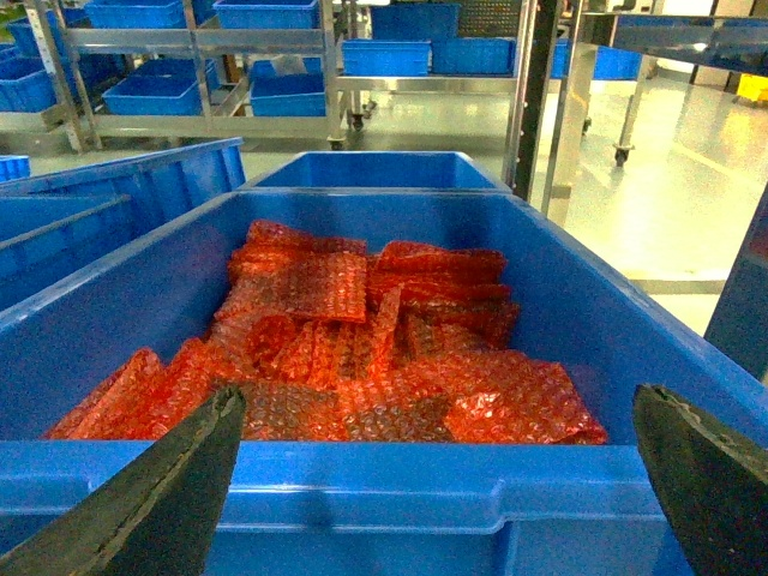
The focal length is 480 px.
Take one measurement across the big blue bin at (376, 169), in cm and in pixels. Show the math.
Real size ≈ 35.3 cm
Opposite edges: (276, 168), (488, 172)
Size in the image = sqrt((488 - 276)^2 + (172 - 168)^2) = 212 px
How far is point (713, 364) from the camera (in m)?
0.206
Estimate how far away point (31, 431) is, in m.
0.248
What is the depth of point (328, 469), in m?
0.150
